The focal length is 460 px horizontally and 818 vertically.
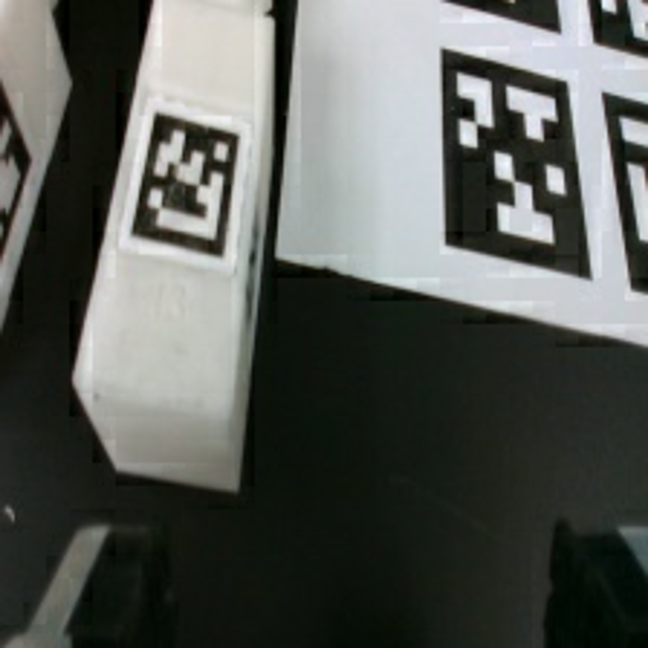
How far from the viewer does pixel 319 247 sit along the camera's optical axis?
13.9cm

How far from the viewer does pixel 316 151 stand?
149mm

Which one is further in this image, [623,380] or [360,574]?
[623,380]

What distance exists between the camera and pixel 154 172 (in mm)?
104

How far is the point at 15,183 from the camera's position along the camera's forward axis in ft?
0.404

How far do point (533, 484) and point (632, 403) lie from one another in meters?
0.038

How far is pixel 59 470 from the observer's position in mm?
113

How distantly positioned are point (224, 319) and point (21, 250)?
0.235 ft

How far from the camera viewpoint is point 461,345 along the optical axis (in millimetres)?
136

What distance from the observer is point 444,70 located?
0.542ft

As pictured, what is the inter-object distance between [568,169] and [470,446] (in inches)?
2.88

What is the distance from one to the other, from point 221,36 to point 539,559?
11.3cm

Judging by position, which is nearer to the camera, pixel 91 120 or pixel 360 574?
pixel 360 574

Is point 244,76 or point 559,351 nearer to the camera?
point 244,76

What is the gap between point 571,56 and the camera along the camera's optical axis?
175mm

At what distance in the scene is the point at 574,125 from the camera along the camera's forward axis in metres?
0.165

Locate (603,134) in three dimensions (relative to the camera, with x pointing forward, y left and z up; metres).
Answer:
(0.166, -0.099, 0.037)

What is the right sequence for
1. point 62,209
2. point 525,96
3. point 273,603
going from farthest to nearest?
point 525,96 → point 62,209 → point 273,603

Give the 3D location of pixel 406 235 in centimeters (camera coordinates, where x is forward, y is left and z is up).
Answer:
(14.4, -2.5, 1.5)

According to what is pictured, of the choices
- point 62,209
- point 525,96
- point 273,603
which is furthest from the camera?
point 525,96

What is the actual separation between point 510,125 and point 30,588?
16.2cm

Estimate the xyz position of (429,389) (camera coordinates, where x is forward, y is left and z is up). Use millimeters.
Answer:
(131, -29, -11)

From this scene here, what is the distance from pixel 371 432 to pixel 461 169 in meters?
0.063
